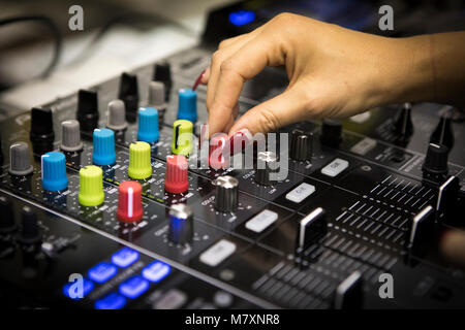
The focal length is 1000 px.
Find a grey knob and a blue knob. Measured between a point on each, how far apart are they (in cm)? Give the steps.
Grey knob: pixel (181, 224), depth ≈ 39.6 cm
Blue knob: pixel (54, 171), depth ≈ 42.9 cm
Offset across the image ≈ 6.0 cm
Depth offset = 42.9 - 39.6 = 3.3 cm
Distance = √(offset across the image² + depth offset²) = √(6.0² + 3.3²) = 6.8 cm
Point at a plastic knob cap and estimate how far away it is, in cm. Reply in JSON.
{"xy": [129, 202], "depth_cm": 40.8}
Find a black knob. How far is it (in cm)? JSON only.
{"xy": [129, 95], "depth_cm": 52.9}
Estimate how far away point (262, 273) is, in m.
0.387
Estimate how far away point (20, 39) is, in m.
0.622
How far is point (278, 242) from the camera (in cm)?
40.5
